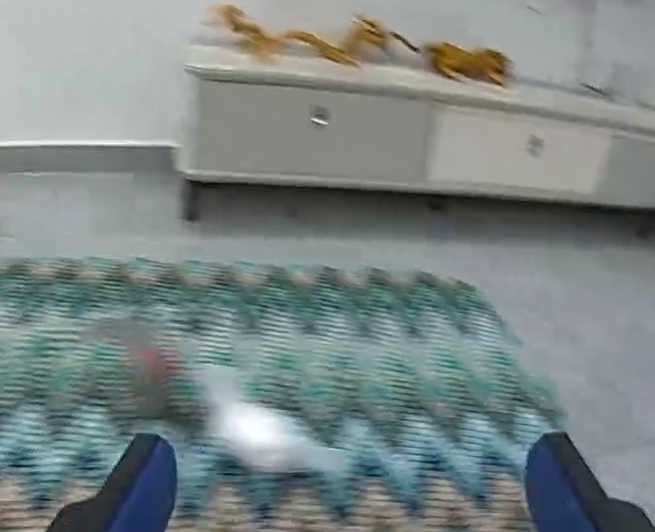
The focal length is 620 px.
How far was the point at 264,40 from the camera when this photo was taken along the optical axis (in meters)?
1.52

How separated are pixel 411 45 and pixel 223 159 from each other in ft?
1.99

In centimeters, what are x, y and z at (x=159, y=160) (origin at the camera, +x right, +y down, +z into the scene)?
(-50.1, -31.3, 177.2)

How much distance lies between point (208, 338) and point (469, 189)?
55.28 inches

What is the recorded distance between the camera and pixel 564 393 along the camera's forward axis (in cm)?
119.4

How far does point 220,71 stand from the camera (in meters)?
1.39

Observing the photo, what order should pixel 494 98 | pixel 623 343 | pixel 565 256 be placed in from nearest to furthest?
1. pixel 623 343
2. pixel 494 98
3. pixel 565 256

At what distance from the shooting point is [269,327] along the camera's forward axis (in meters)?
0.46

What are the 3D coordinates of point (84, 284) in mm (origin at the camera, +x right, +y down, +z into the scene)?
(-194, 14, 465)

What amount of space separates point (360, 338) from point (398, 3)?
1470 millimetres

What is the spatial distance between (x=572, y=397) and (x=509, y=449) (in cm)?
90.7

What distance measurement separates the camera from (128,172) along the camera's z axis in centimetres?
176.6

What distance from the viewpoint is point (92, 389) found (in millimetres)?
373

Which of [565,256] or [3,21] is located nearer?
[3,21]

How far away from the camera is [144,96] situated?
1.67 m

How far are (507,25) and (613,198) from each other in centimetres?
65.7

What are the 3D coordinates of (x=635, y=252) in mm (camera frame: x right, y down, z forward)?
(1020, -47, 1864)

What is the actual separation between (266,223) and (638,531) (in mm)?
1562

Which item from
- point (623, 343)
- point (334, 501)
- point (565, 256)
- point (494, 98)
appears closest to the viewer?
point (334, 501)

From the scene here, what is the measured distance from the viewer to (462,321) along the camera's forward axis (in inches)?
19.65

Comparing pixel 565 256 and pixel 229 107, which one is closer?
pixel 229 107

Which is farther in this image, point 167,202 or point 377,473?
point 167,202

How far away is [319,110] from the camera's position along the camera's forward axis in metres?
1.49
